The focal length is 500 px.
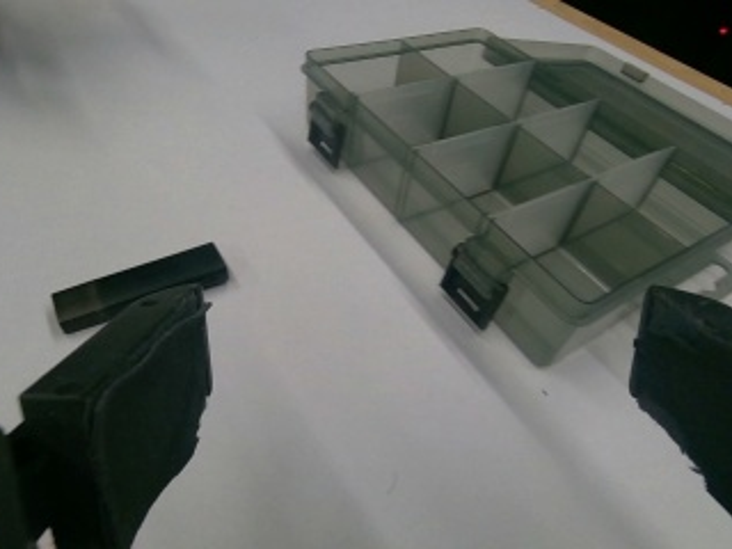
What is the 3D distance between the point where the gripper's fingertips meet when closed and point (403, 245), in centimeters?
12.2

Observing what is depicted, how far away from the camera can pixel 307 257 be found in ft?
0.722

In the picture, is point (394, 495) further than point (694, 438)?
Yes

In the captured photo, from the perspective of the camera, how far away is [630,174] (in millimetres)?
232

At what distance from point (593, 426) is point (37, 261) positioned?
0.736 feet

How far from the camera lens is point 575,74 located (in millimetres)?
374

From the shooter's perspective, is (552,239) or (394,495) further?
(552,239)

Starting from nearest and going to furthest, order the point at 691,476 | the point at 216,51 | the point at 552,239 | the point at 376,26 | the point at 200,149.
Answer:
1. the point at 691,476
2. the point at 552,239
3. the point at 200,149
4. the point at 216,51
5. the point at 376,26

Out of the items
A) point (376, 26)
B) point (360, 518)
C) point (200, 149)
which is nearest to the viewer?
point (360, 518)

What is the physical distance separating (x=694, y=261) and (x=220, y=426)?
185 mm

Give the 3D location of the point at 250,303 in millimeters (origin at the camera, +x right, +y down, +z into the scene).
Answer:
(-46, 11, 199)

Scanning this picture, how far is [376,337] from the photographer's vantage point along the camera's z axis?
0.639 feet

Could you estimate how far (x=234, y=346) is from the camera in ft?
0.606

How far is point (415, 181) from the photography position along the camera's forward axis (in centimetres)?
21.6

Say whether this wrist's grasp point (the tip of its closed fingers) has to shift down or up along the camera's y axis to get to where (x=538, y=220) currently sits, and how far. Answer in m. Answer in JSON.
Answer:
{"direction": "up", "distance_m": 0.029}

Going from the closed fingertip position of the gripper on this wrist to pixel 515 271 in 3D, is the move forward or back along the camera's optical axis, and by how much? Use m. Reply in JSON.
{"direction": "forward", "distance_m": 0.065}

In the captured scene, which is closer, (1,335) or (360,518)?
(360,518)

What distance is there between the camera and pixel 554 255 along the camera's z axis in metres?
0.237

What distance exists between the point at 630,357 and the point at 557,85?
0.548 ft

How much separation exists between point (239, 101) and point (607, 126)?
0.697 ft

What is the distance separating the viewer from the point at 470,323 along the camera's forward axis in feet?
0.672

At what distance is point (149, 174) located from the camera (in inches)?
9.68

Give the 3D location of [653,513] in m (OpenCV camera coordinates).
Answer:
(0.094, 0.079, 0.160)

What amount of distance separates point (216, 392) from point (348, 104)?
14.6 centimetres

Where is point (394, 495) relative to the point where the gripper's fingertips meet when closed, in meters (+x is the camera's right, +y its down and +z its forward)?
(-0.002, 0.063, 0.043)

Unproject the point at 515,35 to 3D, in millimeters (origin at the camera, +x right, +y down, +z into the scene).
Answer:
(132, -210, 432)

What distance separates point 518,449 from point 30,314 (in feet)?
0.596
